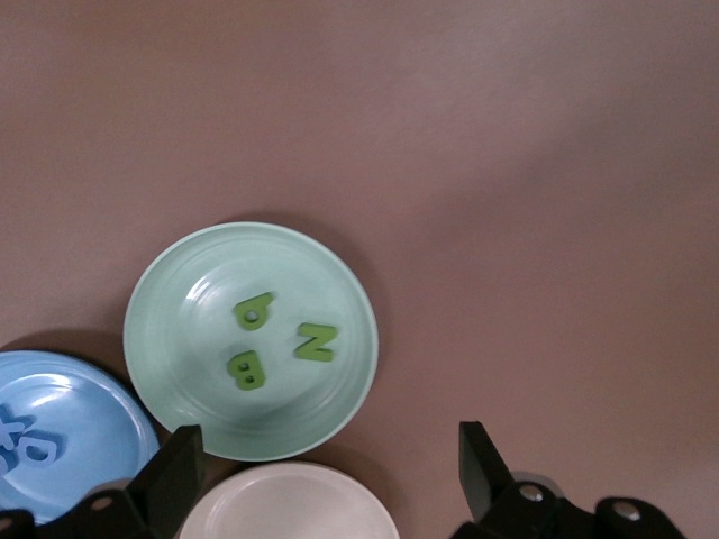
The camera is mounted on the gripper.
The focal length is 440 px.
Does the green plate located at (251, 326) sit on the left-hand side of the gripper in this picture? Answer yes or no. Yes
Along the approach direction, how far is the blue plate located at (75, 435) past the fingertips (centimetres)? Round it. About 20 centimetres, forward only.
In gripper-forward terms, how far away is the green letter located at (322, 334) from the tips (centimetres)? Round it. Approx. 19 centimetres.
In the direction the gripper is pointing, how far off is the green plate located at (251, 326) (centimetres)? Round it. 19 centimetres in the pointing direction.
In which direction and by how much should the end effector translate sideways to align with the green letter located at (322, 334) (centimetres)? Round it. Approximately 2 centimetres left.
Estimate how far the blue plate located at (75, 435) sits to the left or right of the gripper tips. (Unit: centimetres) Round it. Close to 23 centimetres left.
